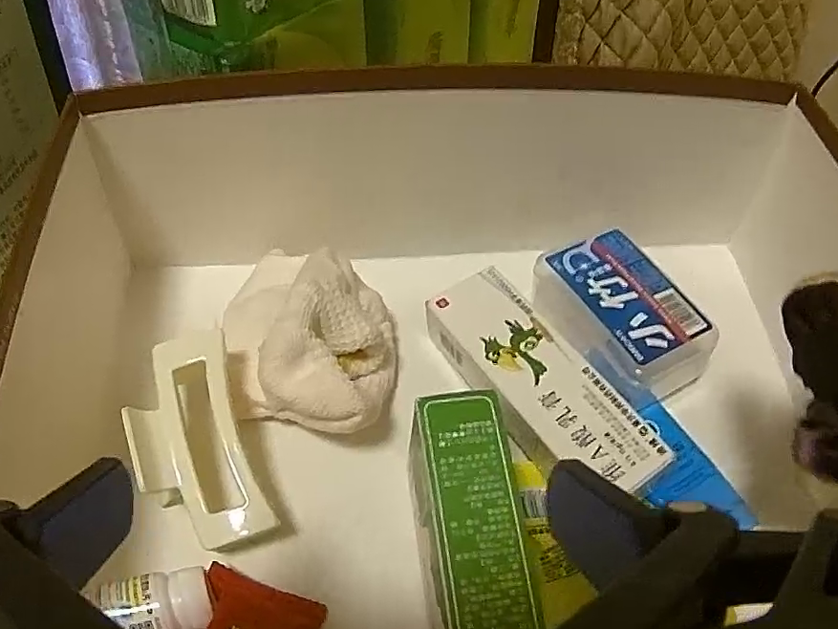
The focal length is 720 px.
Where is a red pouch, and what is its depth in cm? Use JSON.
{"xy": [255, 623], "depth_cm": 26.4}
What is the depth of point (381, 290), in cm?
39.0
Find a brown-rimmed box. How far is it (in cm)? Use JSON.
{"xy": [431, 174], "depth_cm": 35.1}
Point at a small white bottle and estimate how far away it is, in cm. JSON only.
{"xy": [160, 610], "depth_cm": 25.6}
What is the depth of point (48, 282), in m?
0.27
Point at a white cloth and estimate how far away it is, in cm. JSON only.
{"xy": [309, 334], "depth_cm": 30.1}
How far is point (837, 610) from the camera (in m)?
0.06
